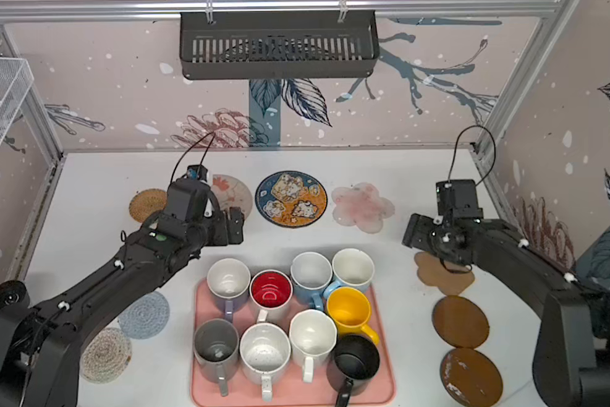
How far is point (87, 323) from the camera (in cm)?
48.5
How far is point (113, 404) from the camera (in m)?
0.832
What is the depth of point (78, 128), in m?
1.229
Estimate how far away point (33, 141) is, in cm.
119.2
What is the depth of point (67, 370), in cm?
44.5
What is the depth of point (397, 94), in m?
1.154
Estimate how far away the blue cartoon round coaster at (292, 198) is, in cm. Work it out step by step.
Edges: (256, 198), (329, 198)
Actual size ≈ 18.3 cm
Apparent size = 329 - 256 = 73 px
Focal length ≈ 450 px
Distance from the camera = focal length * actual size / apparent size = 450 * 18.3 / 73 = 112.8 cm
